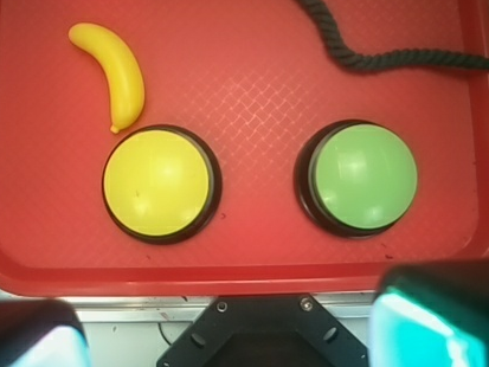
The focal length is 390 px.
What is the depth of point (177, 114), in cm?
31.3
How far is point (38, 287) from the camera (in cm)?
29.0
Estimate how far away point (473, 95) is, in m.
0.315
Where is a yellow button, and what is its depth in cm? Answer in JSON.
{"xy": [160, 182], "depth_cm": 27.0}
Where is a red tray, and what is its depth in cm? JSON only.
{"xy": [2, 237], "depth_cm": 30.7}
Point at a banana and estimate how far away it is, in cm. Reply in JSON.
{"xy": [115, 72], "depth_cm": 29.7}
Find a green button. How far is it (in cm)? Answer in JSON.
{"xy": [360, 176], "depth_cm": 27.1}
